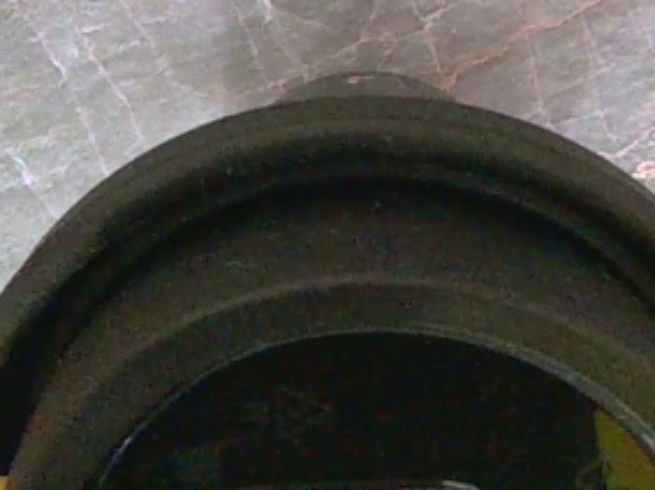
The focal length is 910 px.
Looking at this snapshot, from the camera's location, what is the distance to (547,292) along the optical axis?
76mm

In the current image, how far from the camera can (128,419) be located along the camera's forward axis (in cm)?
7.6

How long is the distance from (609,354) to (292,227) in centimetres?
2.9

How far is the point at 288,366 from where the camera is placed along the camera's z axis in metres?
0.079

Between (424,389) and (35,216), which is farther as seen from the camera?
(35,216)

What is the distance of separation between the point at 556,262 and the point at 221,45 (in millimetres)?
122

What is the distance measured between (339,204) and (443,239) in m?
0.010

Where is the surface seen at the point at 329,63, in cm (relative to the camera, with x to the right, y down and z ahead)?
(0.1, -3.8, 18.8)

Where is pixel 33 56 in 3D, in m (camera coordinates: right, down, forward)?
(-0.061, -0.039, 0.189)

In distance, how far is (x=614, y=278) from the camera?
0.285ft

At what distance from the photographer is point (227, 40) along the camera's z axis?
187mm

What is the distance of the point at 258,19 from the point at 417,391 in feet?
0.404

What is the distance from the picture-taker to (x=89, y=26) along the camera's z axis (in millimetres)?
187

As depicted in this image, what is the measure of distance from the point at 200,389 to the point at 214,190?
0.060ft

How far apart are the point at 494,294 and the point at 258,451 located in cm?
2.6

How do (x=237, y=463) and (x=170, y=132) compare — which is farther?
(x=170, y=132)

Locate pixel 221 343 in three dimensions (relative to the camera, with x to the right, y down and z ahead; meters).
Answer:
(-0.008, 0.008, 0.073)

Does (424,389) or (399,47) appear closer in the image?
(424,389)

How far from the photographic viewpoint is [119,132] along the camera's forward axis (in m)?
0.194

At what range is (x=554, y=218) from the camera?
0.277 ft

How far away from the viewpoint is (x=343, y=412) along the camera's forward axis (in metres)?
0.080
